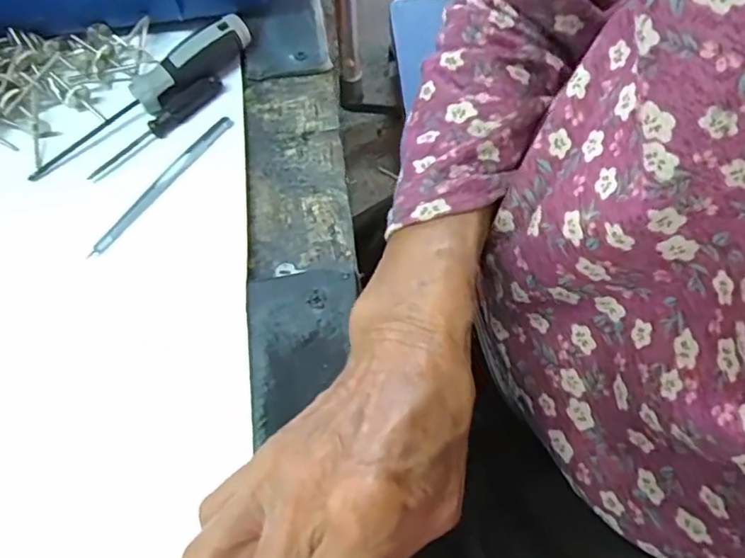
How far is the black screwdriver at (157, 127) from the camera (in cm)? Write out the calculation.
Edge pixels: (87, 177), (220, 79)
Physical span across the view ≈ 9.4 cm
Span in the image = sqrt((220 - 87)^2 + (177 - 79)^2) = 165 px
Focal length ≈ 560 px
Distance from the camera = focal length * physical span / span in the image = 560 * 9.4 / 165 = 31.9 cm
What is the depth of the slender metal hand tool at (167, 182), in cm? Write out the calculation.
Edge pixels: (89, 256), (229, 118)
Physical span across the view ≈ 10.7 cm
Span in the image = sqrt((229 - 89)^2 + (256 - 118)^2) = 197 px
Distance from the camera = focal length * physical span / span in the image = 560 * 10.7 / 197 = 30.4 cm
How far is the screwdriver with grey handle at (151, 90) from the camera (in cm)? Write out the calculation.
Edge pixels: (32, 180), (243, 19)
Physical span across the view ≈ 15.1 cm
Span in the image = sqrt((243 - 32)^2 + (180 - 19)^2) = 265 px
Distance from the camera = focal length * physical span / span in the image = 560 * 15.1 / 265 = 31.9 cm
